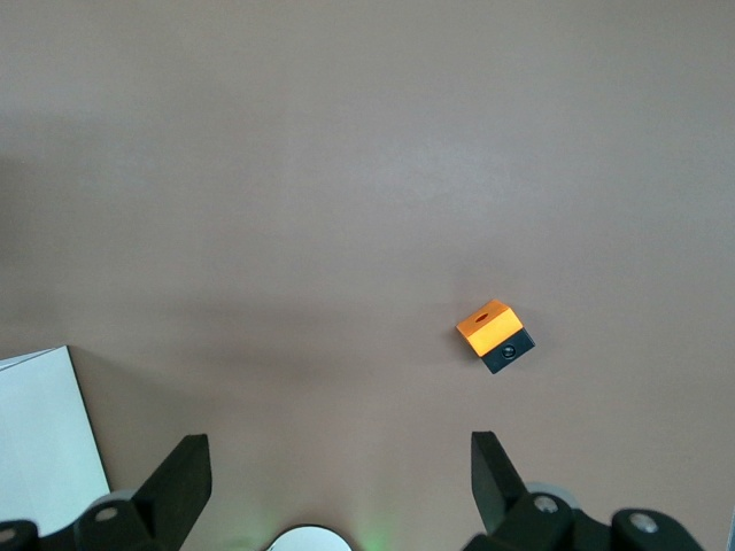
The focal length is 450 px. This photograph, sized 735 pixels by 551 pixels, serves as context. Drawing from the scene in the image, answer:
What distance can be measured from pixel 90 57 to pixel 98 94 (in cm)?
5.0

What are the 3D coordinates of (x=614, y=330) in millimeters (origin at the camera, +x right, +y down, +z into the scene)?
(373, 80, 673)

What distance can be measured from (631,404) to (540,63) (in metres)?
0.532

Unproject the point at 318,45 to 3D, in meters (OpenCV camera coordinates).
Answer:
(-0.072, -0.325, 0.619)

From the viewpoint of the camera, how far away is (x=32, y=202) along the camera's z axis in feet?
2.101

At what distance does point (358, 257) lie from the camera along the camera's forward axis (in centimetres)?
65.6

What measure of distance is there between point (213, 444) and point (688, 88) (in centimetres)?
88.1

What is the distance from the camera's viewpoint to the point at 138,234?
2.127 ft

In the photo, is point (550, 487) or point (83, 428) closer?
point (83, 428)

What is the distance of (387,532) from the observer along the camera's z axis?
0.710 metres

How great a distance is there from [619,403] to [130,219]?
2.598ft

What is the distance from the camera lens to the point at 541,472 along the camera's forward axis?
2.295ft

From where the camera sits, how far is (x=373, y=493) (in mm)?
701

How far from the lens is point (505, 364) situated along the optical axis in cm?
60.0

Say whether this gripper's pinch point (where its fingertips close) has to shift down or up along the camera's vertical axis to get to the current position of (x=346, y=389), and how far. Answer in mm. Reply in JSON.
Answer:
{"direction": "down", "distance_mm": 112}

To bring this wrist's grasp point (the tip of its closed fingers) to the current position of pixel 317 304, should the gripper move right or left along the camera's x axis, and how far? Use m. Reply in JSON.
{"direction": "left", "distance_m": 0.067}

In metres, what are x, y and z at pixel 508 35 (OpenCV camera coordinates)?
(0.194, -0.341, 0.620)

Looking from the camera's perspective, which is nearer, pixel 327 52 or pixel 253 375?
pixel 327 52

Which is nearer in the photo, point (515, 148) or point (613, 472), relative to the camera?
point (515, 148)

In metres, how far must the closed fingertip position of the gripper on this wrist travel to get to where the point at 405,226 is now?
0.510

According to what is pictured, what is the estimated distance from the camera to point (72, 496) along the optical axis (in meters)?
0.605

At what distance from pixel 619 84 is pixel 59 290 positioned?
0.872 metres

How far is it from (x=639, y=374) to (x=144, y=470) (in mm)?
784

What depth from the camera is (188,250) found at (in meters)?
0.652

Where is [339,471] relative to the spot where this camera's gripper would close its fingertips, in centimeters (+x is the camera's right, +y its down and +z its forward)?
(-3.7, 24.5, 53.2)
